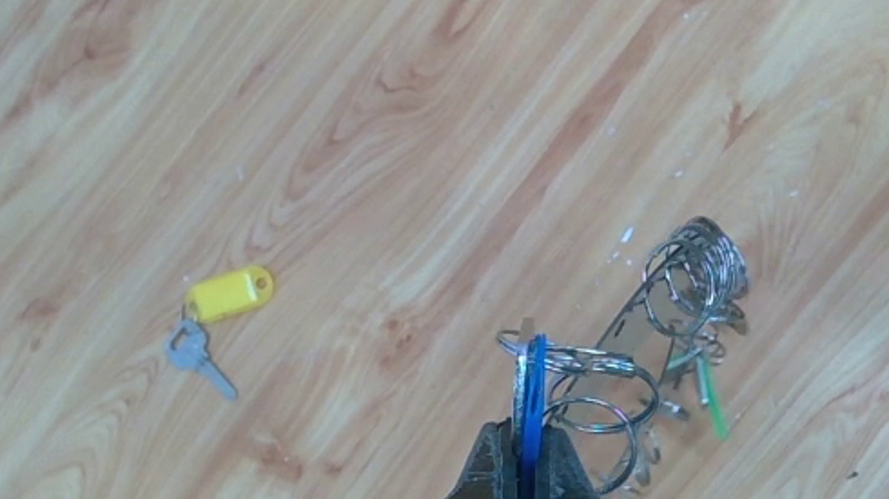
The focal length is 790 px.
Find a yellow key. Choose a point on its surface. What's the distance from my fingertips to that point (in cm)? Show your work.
Where the fingertips would meet: at (527, 440), depth ≈ 14.9 cm
Yellow key: at (229, 294), depth ≈ 41.5 cm
Forward = object depth − fingertip depth = 41.5 − 14.9 = 26.6 cm
Right of the fingertips ≈ -16.0 cm
Down from the fingertips ≈ -4.6 cm
Total distance = √(forward² + right² + down²) = √(26.6² + (-16.0)² + (-4.6)²) = 31.4 cm
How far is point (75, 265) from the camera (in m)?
0.450
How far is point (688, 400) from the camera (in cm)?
36.0
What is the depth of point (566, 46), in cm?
40.1
